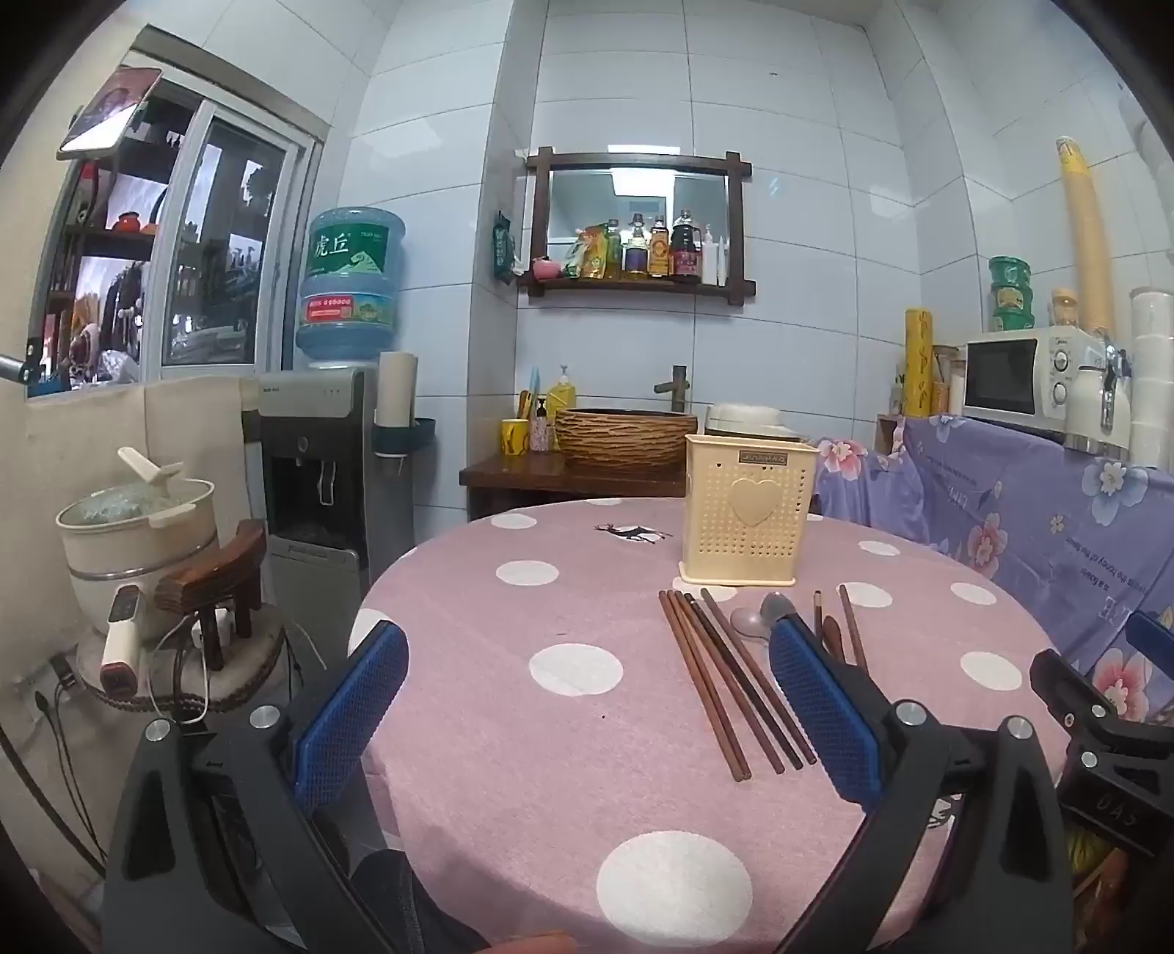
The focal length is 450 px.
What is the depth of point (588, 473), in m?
1.083
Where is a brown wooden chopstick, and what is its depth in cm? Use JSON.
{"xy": [703, 627], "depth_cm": 37.6}
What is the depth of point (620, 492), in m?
1.047
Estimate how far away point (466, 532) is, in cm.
62.2
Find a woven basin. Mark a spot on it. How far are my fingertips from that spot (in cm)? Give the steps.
Where the fingertips would meet: at (587, 609), depth ≈ 13.1 cm
Woven basin: at (617, 439), depth ≈ 106.5 cm
Forward = object depth − fingertip depth = 106.5 − 13.1 = 93.4 cm
Right of the fingertips ≈ 6.9 cm
Down from the fingertips ≈ -16.1 cm
Straight-line distance = √(forward² + right² + down²) = √(93.4² + 6.9² + (-16.1)²) = 95.0 cm
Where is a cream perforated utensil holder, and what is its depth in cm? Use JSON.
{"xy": [748, 492], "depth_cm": 44.7}
